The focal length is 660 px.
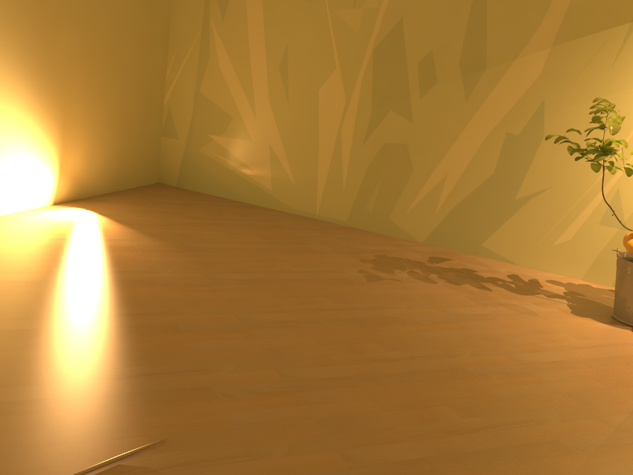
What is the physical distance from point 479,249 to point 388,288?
883mm

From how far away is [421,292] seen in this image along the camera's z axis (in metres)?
2.65

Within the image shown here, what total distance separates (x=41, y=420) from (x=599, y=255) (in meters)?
2.61

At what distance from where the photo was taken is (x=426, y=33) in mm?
3224

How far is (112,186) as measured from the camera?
352 centimetres

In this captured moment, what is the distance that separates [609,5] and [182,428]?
2.59 m

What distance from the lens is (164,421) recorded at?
4.89ft

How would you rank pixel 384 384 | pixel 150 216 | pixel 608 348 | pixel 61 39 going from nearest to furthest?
pixel 384 384 < pixel 608 348 < pixel 61 39 < pixel 150 216

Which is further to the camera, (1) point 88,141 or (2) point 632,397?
(1) point 88,141

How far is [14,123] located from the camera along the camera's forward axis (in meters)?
2.79

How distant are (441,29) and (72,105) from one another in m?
1.79

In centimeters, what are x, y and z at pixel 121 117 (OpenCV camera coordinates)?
(-103, -63, 347)

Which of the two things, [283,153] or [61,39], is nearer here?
[61,39]

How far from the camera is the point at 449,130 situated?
3276 mm

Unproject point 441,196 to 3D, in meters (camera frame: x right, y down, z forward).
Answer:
(0.63, -0.21, 3.35)

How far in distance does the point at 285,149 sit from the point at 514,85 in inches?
47.7

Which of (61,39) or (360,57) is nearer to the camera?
(61,39)

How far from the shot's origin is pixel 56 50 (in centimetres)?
292

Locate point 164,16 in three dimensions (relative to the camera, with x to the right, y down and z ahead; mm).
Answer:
(-834, -1217, 3630)

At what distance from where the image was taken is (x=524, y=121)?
315cm

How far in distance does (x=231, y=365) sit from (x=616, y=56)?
7.39 ft

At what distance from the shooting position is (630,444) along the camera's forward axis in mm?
1718

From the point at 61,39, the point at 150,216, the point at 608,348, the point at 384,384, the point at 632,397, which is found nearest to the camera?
the point at 384,384
